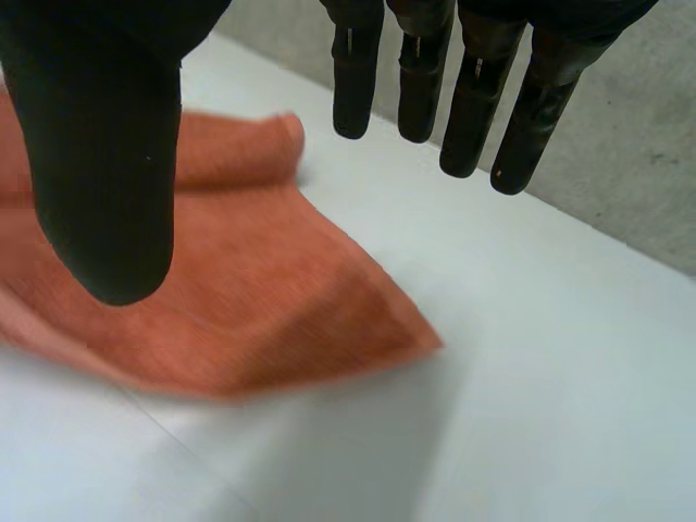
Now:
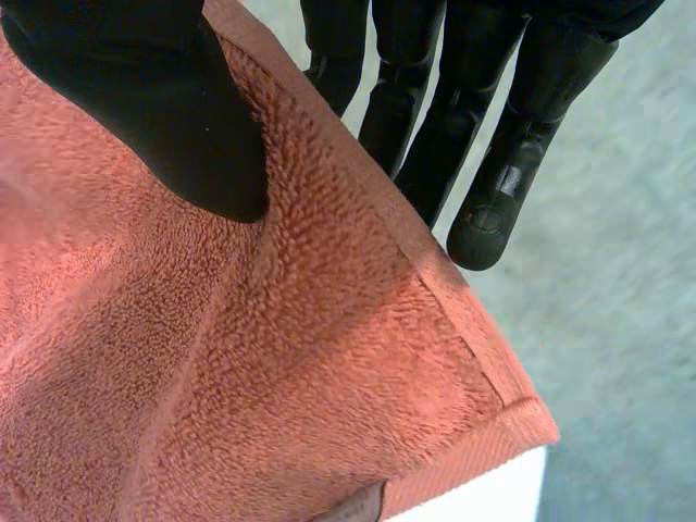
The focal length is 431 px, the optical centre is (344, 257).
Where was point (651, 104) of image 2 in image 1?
out of view
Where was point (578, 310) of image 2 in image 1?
out of view
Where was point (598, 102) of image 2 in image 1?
out of view
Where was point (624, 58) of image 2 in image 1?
out of view
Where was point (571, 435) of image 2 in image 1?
out of view
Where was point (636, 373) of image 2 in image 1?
out of view
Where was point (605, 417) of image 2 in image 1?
out of view
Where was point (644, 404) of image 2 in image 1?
out of view
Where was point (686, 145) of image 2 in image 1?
out of view
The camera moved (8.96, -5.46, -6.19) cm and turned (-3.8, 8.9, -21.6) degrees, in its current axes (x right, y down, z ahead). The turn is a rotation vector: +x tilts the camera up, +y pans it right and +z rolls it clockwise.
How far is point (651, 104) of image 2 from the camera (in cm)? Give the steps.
In image 1: out of view, so can't triangulate
Estimated depth ≈ 48.4 cm
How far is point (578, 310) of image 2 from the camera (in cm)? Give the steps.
In image 1: out of view, so can't triangulate
Estimated depth ≈ 57.5 cm
